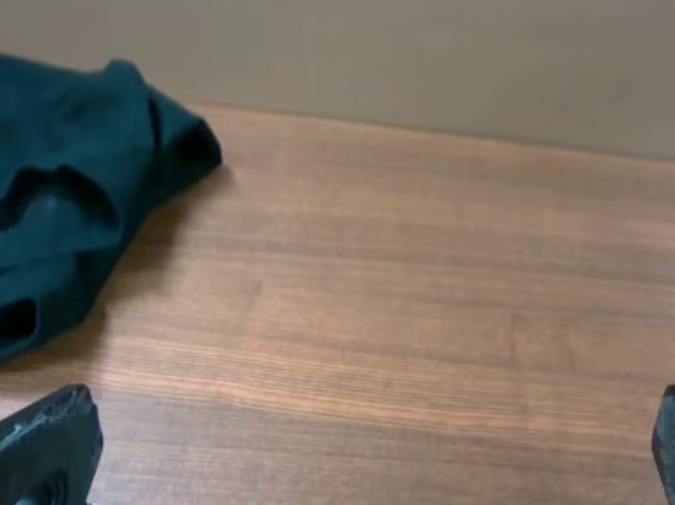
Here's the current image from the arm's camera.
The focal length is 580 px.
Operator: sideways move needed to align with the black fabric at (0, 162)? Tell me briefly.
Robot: That's 258 millimeters left.
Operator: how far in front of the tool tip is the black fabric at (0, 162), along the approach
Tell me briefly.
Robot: 289 millimeters more.
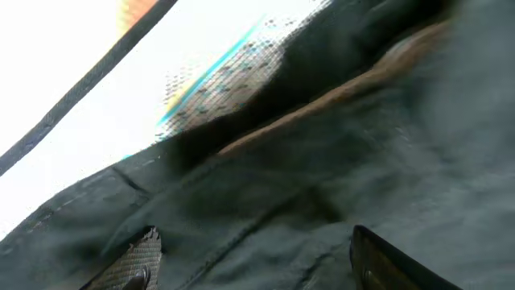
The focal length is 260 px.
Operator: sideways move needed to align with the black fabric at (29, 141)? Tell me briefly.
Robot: That's 67 millimeters left.
